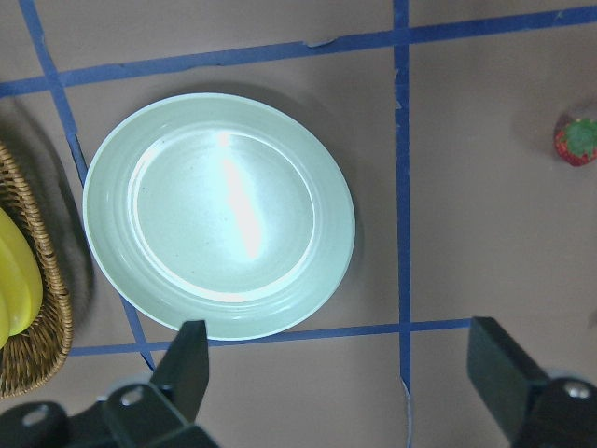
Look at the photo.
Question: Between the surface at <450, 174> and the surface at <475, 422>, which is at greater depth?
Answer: surface at <475, 422>

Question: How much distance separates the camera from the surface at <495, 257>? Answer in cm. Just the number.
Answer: 35.1

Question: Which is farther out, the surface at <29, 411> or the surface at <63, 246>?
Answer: surface at <63, 246>

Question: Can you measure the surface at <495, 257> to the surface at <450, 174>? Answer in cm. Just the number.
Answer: 8.4

